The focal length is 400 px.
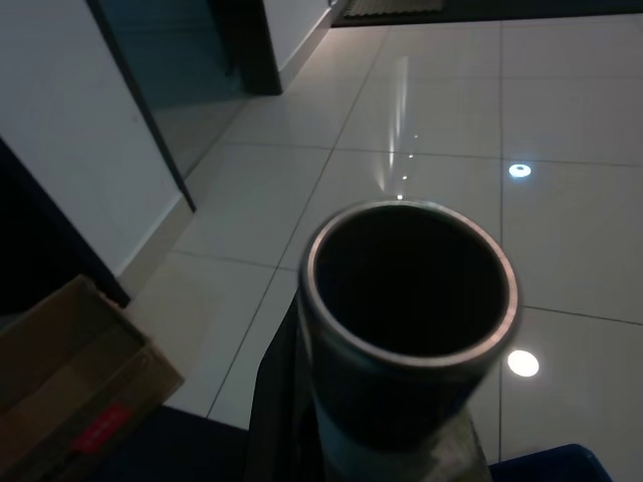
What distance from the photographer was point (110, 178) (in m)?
0.871

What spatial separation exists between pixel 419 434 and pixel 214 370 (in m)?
0.817

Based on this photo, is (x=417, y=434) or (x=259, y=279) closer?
(x=417, y=434)

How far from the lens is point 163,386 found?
74.7cm

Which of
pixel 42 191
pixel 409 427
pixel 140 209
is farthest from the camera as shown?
pixel 140 209

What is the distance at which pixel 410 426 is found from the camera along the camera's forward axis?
0.208 ft

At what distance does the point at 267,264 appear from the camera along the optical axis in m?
0.988

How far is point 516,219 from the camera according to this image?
3.199ft

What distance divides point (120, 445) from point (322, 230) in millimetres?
820

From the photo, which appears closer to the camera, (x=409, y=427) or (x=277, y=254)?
(x=409, y=427)

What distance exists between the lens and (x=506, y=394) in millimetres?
735

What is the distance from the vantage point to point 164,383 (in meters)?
0.746

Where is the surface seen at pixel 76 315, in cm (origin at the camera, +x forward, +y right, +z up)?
(82.9, -50.4, -15.0)

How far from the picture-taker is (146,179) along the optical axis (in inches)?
38.13

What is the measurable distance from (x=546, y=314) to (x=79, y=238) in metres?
0.986

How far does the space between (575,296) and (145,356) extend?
0.872 meters

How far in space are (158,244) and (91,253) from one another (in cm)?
19.5

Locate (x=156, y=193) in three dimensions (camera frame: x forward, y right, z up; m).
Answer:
(1.004, -0.407, 0.129)

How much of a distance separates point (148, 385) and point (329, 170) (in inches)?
29.71

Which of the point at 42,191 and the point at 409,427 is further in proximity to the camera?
the point at 42,191

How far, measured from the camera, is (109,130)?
85.8 cm

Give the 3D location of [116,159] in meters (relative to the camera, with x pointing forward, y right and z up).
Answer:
(0.881, -0.448, 0.190)

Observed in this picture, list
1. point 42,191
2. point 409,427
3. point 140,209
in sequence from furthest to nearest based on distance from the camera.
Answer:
point 140,209 > point 42,191 > point 409,427
